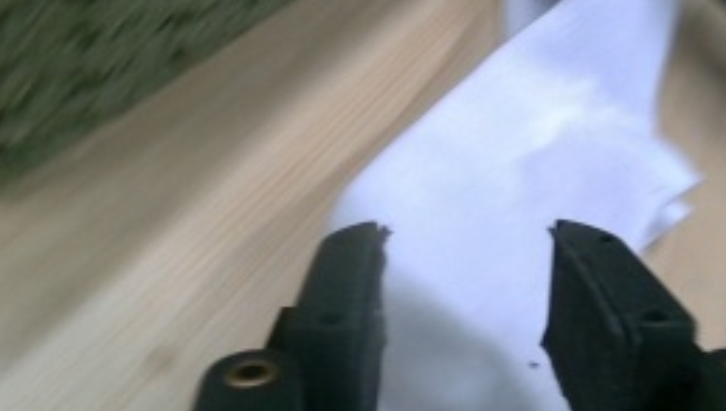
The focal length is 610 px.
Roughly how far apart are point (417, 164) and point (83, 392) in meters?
0.103

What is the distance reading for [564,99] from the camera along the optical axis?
21.6cm

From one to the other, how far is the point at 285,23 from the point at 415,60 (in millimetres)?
46

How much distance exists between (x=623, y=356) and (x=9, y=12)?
10.1 cm

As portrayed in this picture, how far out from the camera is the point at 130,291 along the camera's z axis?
0.434 feet

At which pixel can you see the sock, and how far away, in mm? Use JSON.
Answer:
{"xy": [544, 136], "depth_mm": 205}

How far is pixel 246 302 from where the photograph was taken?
0.466 ft

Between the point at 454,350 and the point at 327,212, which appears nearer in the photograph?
the point at 454,350

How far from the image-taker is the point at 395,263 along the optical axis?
150 mm

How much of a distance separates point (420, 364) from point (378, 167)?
0.203ft

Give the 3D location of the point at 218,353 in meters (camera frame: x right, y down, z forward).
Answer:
(-0.031, 0.032, 0.133)

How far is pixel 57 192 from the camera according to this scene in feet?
0.447

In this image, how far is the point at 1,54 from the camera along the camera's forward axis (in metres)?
0.102

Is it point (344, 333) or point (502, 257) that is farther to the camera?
point (502, 257)

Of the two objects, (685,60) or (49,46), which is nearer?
(49,46)

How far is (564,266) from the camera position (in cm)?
9.3

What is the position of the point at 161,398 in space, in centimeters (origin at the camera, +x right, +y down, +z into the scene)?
(-4.0, 3.9, 12.4)

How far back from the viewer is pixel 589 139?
213mm
